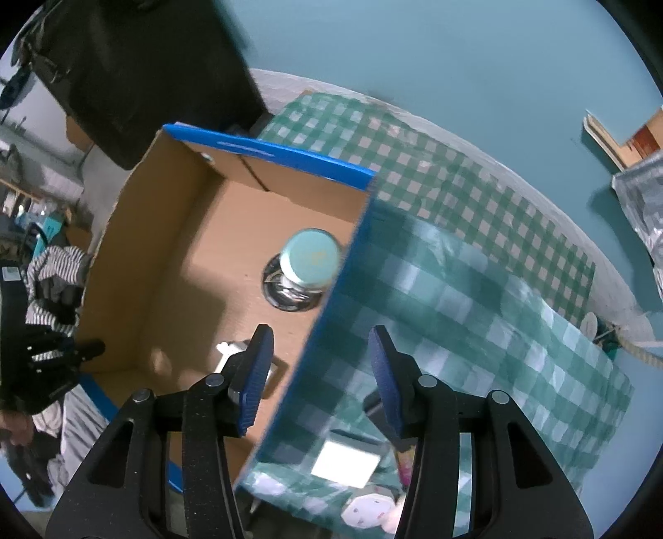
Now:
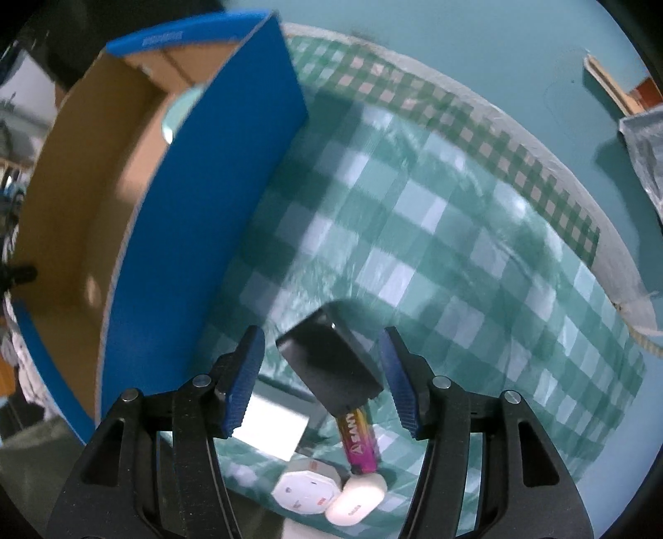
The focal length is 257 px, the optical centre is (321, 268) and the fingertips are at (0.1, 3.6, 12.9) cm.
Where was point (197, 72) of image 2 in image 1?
[272, 180]
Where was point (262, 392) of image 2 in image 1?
[338, 440]
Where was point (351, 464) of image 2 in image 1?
[403, 484]
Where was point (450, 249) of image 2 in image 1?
[473, 334]
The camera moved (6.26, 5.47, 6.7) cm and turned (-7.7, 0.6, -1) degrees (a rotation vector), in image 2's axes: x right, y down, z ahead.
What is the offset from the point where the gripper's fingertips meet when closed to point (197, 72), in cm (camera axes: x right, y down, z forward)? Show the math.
Match in image 1: (272, 180)
Lens distortion: too large to triangulate
Estimated depth ≈ 16.0 cm
Right of the camera ≈ -11.3 cm
Down from the camera ≈ -17.8 cm
From the fingertips = (right, down, depth) - fingertips = (-11.3, -17.8, 16.0) - (0.1, 3.6, 12.9) = (-11.4, -21.4, 3.1) cm
Between the fingers? no
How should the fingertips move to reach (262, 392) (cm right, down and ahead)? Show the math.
Match in image 1: (338, 440)
Lens distortion: too large to triangulate
Estimated depth ≈ 16.8 cm
Right of the camera ≈ -4.3 cm
Down from the camera ≈ 9.0 cm
From the fingertips = (right, down, depth) - fingertips = (-4.3, 9.0, 16.8) - (0.1, 3.6, 12.9) = (-4.4, 5.4, 3.9) cm
Between the fingers? no
